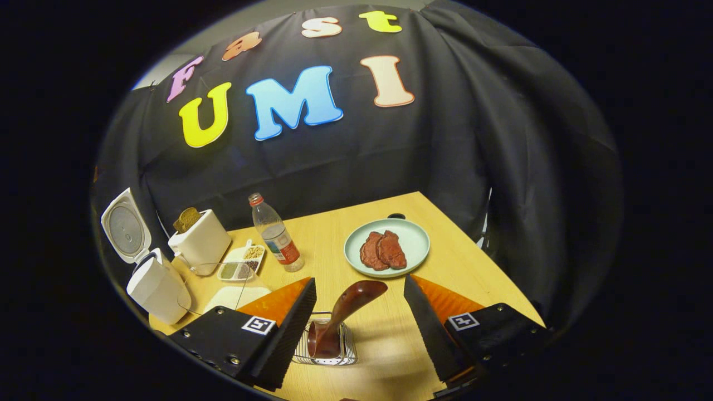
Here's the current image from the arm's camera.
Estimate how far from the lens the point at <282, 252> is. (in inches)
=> About 14.1 inches.
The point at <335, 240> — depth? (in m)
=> About 0.486 meters.
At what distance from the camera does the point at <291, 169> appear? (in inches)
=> About 25.1 inches.
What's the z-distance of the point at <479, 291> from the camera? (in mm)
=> About 239 millimeters.
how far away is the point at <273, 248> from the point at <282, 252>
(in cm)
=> About 2.4 centimeters.
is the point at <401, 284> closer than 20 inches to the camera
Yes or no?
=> Yes.
